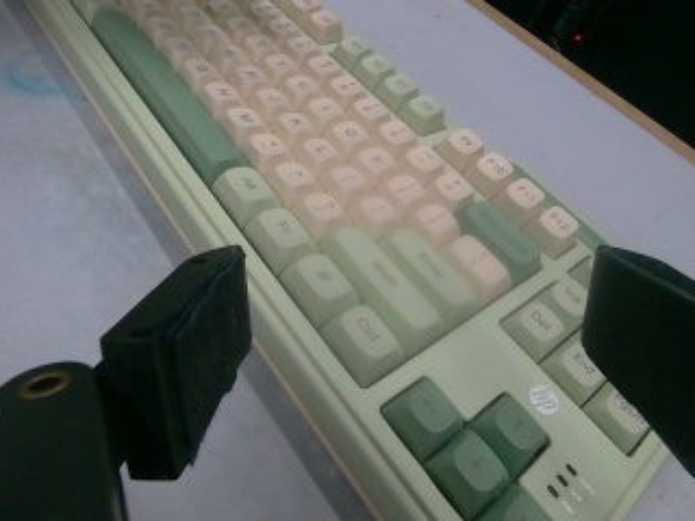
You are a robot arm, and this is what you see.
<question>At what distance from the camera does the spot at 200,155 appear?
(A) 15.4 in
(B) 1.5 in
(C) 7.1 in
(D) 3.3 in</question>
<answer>C</answer>
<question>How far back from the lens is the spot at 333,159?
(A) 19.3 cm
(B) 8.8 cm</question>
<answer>A</answer>
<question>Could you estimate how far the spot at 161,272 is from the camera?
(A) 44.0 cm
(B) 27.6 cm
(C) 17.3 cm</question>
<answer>C</answer>
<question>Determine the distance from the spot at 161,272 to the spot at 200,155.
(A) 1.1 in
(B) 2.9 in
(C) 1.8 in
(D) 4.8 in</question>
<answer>C</answer>
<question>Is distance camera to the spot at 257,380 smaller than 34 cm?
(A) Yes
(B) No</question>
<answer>A</answer>
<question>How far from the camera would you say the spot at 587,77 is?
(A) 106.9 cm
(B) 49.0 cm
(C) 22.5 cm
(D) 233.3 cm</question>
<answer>B</answer>
